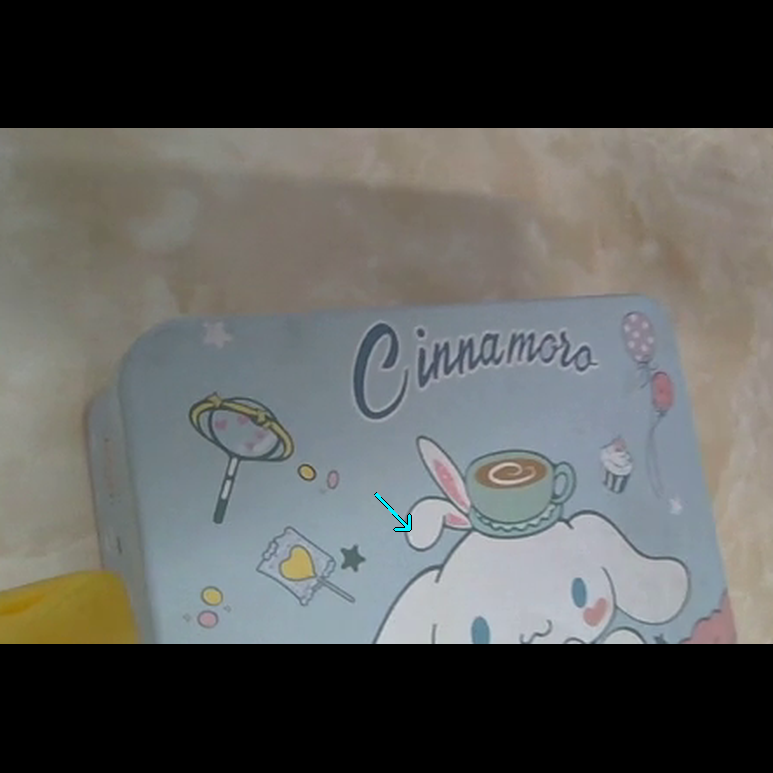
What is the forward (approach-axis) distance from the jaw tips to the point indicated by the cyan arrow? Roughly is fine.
The along-axis distance from the fingertips to the point indicated by the cyan arrow works out to 0.06 m.
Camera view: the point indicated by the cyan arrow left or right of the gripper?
Relative to the gripper, the point indicated by the cyan arrow is on the left.
